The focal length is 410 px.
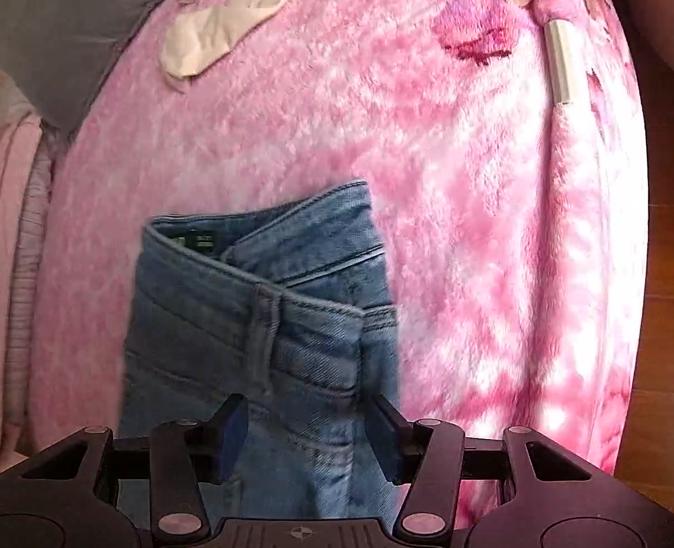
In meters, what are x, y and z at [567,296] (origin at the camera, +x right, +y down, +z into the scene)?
(0.099, 0.008, 0.158)

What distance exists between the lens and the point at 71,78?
53.7 cm

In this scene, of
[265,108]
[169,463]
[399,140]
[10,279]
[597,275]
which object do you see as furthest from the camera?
[10,279]

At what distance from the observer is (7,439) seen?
0.56 m

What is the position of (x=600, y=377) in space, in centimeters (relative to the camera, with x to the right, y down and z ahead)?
(11.6, 4.2, 15.1)

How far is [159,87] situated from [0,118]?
1.458 ft

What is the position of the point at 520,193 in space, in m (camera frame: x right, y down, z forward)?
(0.084, -0.038, 0.176)

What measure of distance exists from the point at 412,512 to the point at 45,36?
2.579 feet

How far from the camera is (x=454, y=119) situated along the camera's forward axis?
0.654 feet

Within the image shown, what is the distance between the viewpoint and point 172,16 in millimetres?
453

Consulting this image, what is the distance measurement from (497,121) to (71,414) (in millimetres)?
596

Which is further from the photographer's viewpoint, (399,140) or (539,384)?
(399,140)

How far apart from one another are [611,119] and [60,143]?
2.801 feet

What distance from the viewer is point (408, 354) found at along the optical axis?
7.46 inches

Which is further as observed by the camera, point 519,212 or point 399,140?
point 399,140

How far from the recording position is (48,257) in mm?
606

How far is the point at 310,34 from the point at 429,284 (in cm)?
20.9

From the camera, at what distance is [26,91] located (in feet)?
1.85

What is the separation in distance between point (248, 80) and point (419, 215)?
0.690ft

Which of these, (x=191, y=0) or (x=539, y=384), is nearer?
(x=539, y=384)

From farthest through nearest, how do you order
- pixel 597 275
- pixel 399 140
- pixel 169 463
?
pixel 399 140 > pixel 597 275 > pixel 169 463

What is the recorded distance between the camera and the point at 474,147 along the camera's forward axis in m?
0.19

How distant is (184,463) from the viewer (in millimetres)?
72
